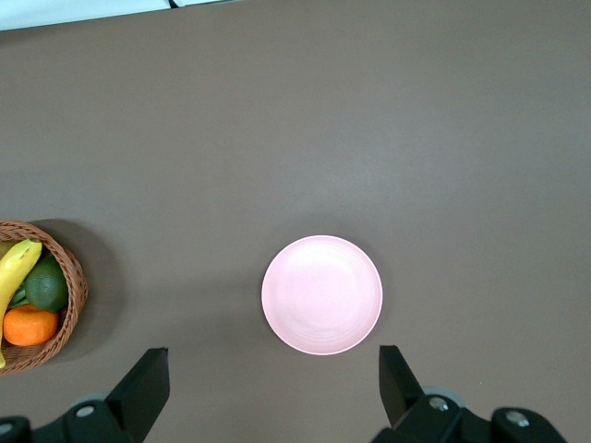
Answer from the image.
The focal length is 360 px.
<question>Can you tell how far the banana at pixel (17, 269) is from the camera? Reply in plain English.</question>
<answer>21.0in from the camera.</answer>
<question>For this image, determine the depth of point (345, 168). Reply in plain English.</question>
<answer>Estimated at 23.8in.</answer>
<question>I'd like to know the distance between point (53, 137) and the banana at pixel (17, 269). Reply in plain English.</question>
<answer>About 9.4in apart.</answer>
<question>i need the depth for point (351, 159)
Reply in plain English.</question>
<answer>Looks like 23.7in.</answer>
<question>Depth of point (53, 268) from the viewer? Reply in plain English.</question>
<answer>Maybe 22.0in.</answer>
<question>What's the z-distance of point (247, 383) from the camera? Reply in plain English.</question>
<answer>It's about 24.3in away.</answer>
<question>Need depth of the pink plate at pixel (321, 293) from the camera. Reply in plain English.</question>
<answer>Looks like 23.6in.</answer>
